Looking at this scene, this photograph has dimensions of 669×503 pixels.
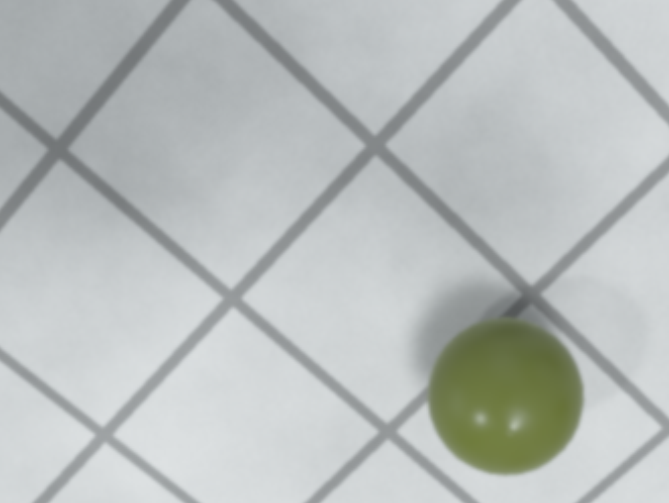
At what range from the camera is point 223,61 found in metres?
0.179

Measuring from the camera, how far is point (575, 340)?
184 mm

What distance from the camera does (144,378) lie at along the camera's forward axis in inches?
7.91

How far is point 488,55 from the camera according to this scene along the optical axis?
6.72 inches

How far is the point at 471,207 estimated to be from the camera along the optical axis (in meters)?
0.179

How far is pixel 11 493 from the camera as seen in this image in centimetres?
21.4

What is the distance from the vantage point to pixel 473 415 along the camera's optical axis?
0.157 meters

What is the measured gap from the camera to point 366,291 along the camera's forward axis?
0.188 meters

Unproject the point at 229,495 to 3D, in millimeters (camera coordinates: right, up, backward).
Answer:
(-26, -61, -206)

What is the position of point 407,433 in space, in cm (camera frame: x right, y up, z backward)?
(1.8, -4.4, -19.5)

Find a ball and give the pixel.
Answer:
(506, 396)
